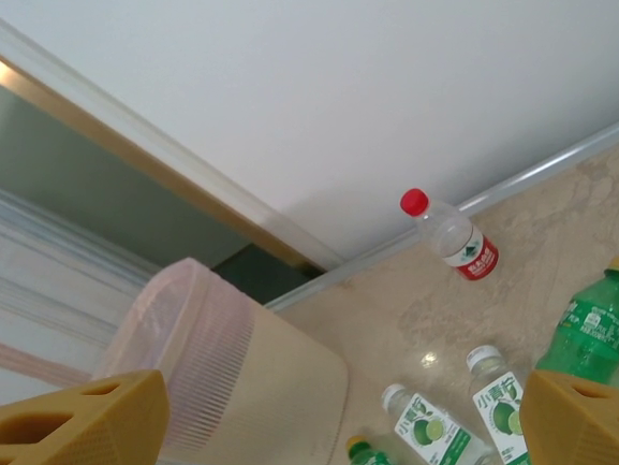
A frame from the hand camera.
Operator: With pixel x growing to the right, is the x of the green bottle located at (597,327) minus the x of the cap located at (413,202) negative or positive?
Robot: positive
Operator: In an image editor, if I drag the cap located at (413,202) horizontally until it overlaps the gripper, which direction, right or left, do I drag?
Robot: left
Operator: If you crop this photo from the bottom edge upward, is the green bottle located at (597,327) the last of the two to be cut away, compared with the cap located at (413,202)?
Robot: no
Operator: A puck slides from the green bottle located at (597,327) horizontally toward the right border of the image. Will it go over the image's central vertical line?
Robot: no
